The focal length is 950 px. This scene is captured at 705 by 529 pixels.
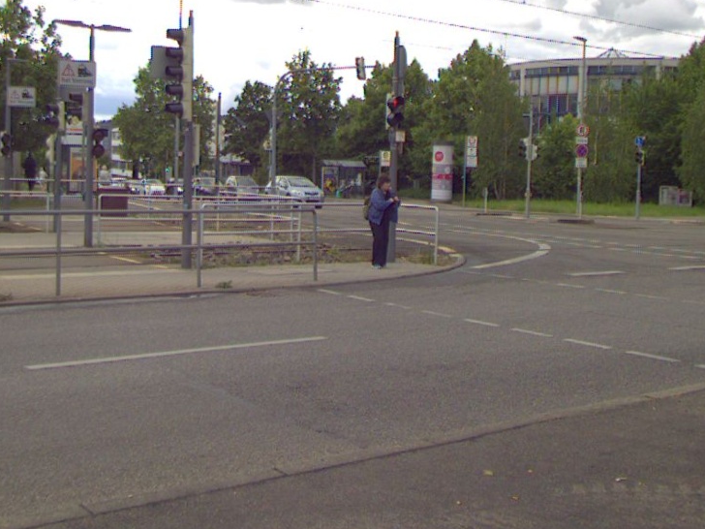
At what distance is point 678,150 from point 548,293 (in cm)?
4889

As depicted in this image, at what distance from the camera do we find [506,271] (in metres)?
15.4

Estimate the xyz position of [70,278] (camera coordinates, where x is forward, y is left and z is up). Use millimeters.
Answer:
(11985, 3641, -187)

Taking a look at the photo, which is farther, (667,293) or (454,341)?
(667,293)

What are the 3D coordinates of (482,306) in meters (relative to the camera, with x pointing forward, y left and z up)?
(11.17, -1.44, -0.45)

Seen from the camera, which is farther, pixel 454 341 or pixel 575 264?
pixel 575 264

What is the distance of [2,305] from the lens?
9.89 meters

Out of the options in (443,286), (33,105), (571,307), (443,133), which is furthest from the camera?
(443,133)

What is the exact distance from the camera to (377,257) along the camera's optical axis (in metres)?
16.3

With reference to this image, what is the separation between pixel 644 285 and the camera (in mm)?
14070

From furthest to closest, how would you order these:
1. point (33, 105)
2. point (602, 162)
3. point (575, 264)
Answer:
point (602, 162) > point (33, 105) > point (575, 264)

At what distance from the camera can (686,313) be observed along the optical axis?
1119 centimetres

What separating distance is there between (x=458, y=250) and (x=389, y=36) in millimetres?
4411

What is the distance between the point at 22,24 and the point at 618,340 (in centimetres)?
2918

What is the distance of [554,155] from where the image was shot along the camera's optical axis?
7144 cm

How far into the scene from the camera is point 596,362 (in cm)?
811

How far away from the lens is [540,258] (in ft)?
60.5

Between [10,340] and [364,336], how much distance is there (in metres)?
3.19

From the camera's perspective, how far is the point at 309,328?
30.0 ft

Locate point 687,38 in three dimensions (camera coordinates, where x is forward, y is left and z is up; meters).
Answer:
(70.23, -23.55, 15.58)

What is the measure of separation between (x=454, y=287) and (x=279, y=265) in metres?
2.96

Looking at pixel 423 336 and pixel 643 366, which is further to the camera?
pixel 423 336

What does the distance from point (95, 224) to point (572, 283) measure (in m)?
12.2
